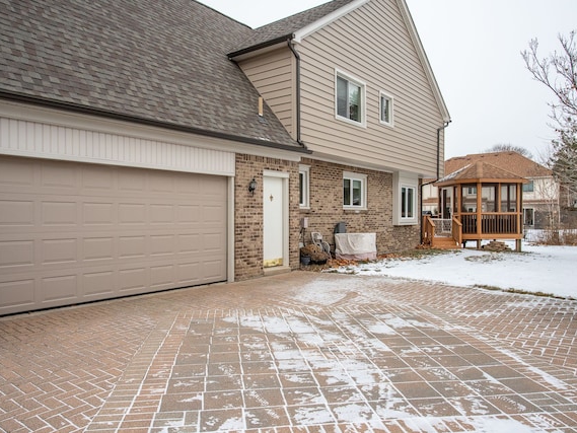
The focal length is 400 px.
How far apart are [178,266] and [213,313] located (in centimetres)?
210

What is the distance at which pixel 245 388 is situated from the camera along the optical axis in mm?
3443

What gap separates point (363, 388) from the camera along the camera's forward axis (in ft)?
11.4

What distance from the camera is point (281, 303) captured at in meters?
6.59

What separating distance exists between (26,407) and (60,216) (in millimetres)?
3651

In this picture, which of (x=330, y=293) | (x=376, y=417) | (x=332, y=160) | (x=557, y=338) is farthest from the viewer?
(x=332, y=160)

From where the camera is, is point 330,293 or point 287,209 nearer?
point 330,293

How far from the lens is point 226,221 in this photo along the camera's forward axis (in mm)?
8537

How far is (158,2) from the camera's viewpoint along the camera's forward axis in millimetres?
10964

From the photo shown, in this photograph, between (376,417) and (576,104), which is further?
(576,104)

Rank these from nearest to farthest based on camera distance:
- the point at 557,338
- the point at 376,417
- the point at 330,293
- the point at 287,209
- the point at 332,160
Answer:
the point at 376,417 < the point at 557,338 < the point at 330,293 < the point at 287,209 < the point at 332,160

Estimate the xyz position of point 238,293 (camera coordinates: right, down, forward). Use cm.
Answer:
(-92, 142, 742)

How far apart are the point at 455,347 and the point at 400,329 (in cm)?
81

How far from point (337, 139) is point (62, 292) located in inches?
301

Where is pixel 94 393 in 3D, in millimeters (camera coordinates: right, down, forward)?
(-1596, 1462, 3316)

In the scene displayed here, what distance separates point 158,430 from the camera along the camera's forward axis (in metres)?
2.78

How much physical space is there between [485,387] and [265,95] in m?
8.66

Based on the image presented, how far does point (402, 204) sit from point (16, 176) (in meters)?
13.4

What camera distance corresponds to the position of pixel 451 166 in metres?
42.4

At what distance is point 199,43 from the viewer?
10474 millimetres

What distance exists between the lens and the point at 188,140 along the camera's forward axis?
299 inches

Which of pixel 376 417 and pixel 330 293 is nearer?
pixel 376 417

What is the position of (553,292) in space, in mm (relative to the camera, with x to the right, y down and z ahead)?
(5078, 1459, 7733)
